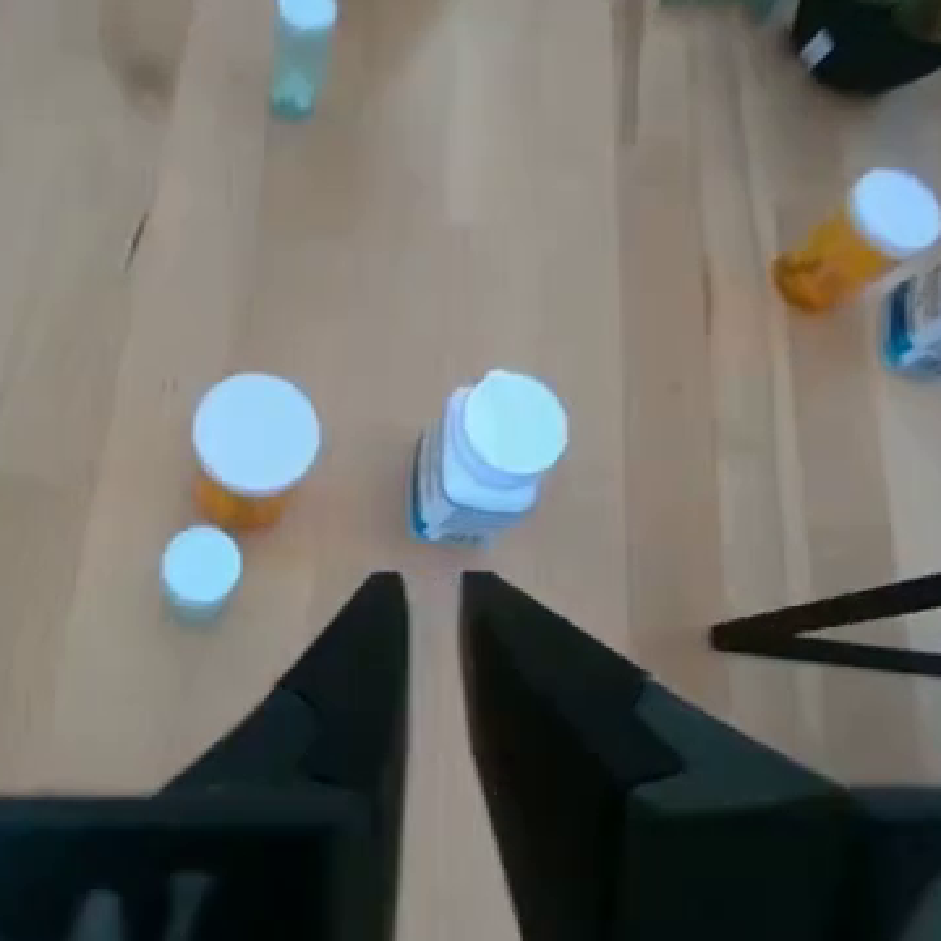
In camera directions, the small white-capped medicine bottle at (x=199, y=558) must be moved to the white cap at (x=257, y=419) by 18 mm right, 48 mm up and 16 mm forward.
In this shot, the vertical image direction of the small greenish bottle at (x=309, y=40) with respect to the white cap at (x=257, y=419) is up.
Increasing the gripper's distance from the small greenish bottle at (x=309, y=40) requires a lateral move to the right.
